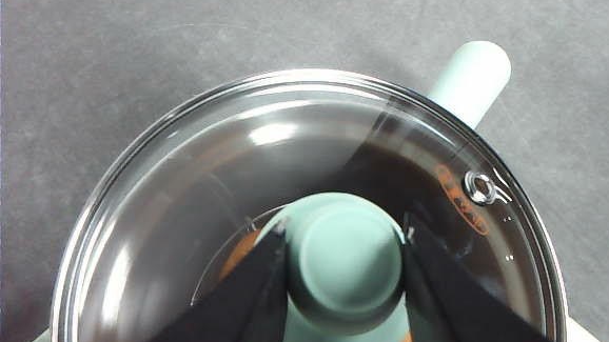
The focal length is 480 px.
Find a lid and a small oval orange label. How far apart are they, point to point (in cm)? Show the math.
Lid: pixel (268, 141), depth ≈ 17.9 cm
Small oval orange label: pixel (465, 207), depth ≈ 17.4 cm
Offset in the image plane ≈ 7.6 cm
Depth offset = 17.9 - 17.4 = 0.5 cm
Total distance = √(offset in the image plane² + depth offset²) = √(7.6² + 0.5²) = 7.6 cm
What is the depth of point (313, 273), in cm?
10.4
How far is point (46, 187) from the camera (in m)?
0.317
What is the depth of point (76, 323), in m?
0.142
